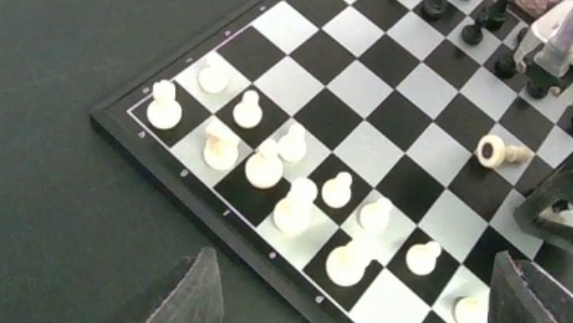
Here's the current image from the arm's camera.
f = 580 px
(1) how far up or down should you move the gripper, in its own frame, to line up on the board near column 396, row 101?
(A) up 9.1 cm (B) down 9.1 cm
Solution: (B)
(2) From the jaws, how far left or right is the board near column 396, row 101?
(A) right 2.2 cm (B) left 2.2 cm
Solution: (A)
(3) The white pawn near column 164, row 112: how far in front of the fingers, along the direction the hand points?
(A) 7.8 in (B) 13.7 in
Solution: (A)
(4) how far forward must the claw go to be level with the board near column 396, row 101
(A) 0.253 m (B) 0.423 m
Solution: (A)
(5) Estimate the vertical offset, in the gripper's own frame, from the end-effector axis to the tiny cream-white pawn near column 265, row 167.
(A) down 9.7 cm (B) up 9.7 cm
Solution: (A)
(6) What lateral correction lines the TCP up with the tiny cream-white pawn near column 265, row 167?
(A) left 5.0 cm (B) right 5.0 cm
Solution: (A)
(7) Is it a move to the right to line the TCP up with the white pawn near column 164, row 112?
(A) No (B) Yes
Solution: (A)
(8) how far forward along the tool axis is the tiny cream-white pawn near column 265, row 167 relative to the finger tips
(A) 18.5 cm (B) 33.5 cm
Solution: (A)
